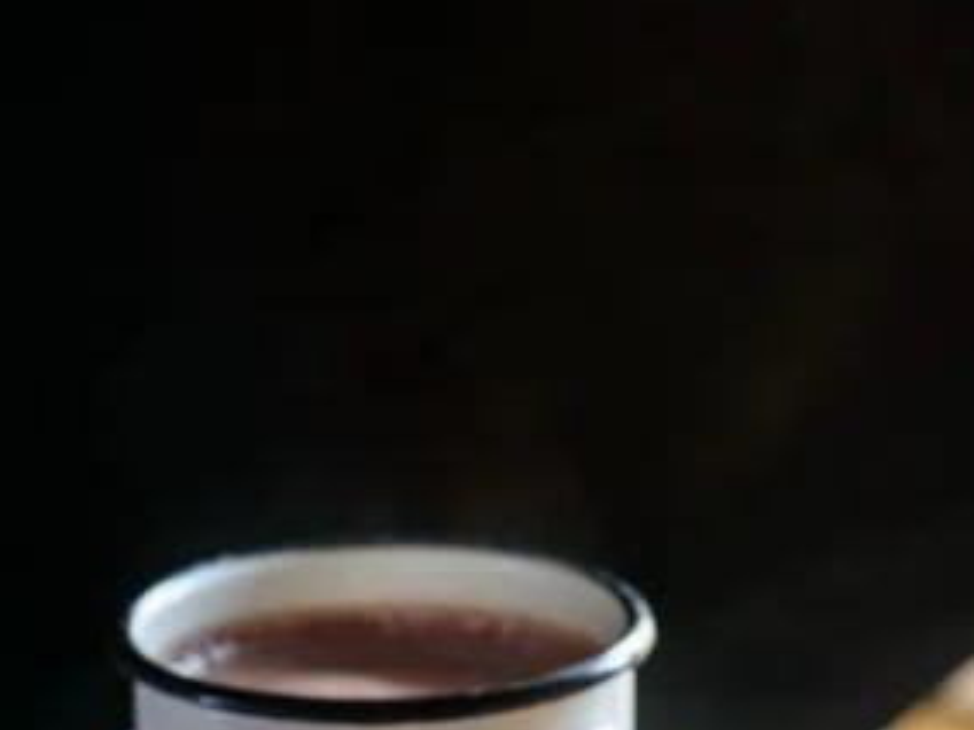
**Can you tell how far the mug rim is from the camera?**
That's 73 centimetres.

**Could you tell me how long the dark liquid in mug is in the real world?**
It's about 7 centimetres long.

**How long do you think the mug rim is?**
8 centimetres, roughly.

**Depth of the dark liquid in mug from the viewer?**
Somewhere near 79 centimetres.

